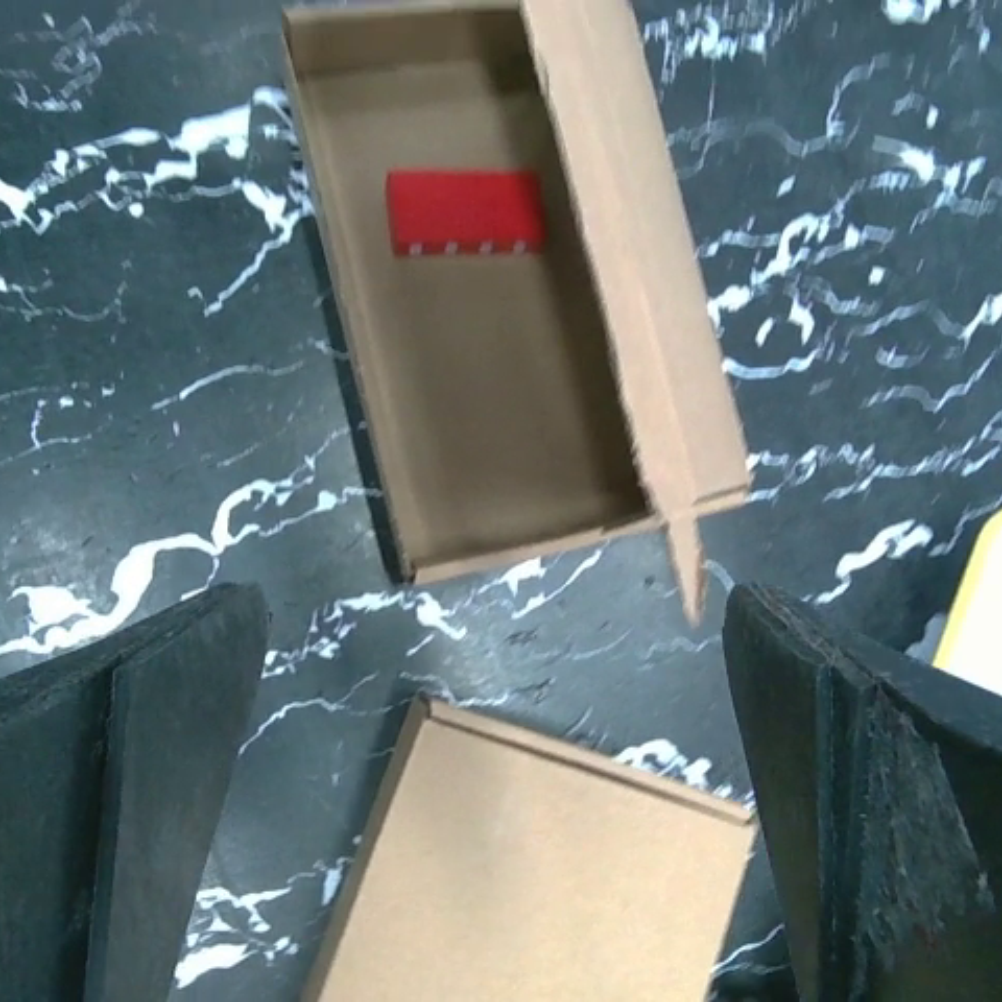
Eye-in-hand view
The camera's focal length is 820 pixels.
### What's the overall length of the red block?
~6.0 cm.

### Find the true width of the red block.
~3.1 cm.

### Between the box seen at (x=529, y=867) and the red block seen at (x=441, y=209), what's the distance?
~24.0 cm.

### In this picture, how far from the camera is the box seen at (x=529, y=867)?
~28.1 cm.

